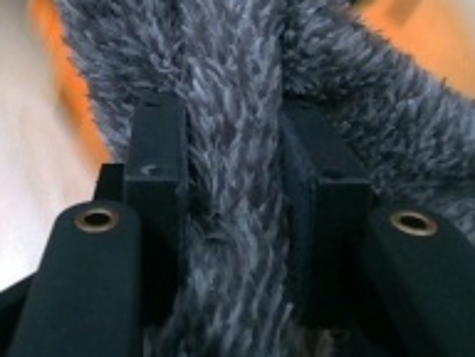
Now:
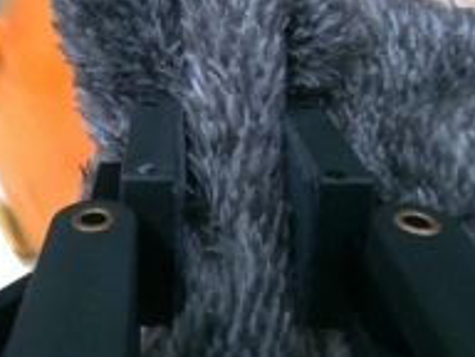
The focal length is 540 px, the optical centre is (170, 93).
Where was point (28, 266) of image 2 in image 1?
hidden
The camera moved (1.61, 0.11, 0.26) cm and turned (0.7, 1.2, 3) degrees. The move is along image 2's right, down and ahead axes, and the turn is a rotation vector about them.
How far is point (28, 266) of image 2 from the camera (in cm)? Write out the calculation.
Match in image 1: hidden, so can't triangulate
Depth by eye ≈ 19.6 cm
